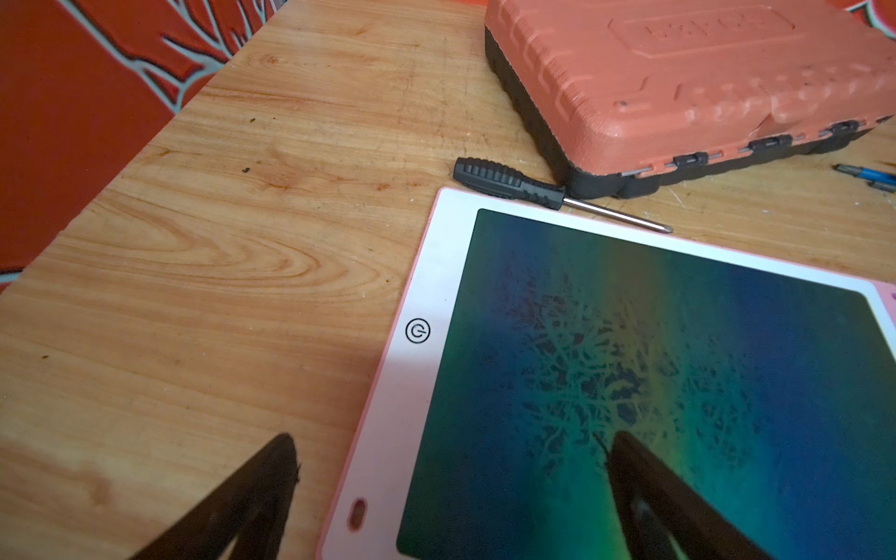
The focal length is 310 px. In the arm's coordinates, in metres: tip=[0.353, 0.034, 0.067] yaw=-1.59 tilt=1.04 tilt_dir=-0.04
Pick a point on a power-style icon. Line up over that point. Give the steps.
Power-style icon: pixel (418, 327)
Going straight down, the gripper lands at: (448, 460)
Offset right in the image ≈ -0.016 m
Offset up in the image ≈ 0.057 m
Image right, in the arm's axes = (cos(yaw), sin(yaw)) = (cos(-1.59), sin(-1.59)) = (-0.019, -1.000)
Image up, in the arm's axes = (-sin(yaw), cos(yaw)) = (1.000, -0.019)
Move = offset right × image right + offset up × image up = -0.016 × (-0.019, -1.000) + 0.057 × (1.000, -0.019) = (0.057, 0.015) m
New position = tip + move = (0.353, 0.034) + (0.057, 0.015) = (0.410, 0.049) m
Distance to move = √(0.057² + 0.015²) = 0.059 m
Lined up already (within 0.02 m)? 0.059 ≥ 0.02, so no
